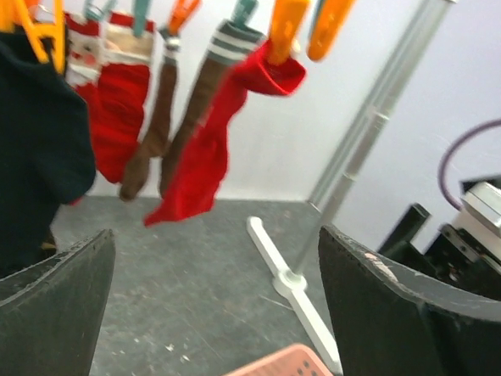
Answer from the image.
Is the orange clip @ (x=186, y=8) less than 30 centimetres from where the fingers end?
=> no
Which sits nearest the claw tips: the red sock @ (x=123, y=83) or the black sock @ (x=25, y=159)?
=> the black sock
